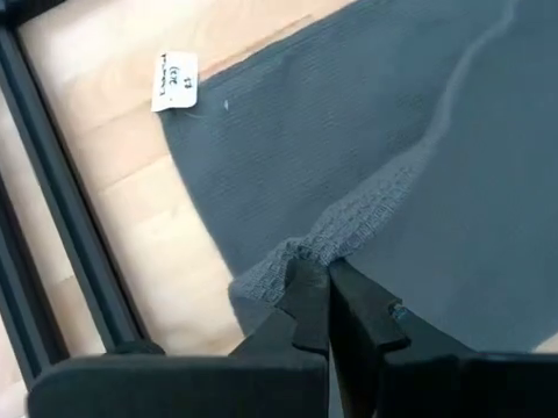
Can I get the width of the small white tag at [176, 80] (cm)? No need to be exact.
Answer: 3 cm
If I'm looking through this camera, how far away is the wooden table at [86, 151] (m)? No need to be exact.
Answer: 0.28 m
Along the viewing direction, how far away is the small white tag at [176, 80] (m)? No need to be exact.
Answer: 0.28 m
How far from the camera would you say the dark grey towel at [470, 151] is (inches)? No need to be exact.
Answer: 10 in
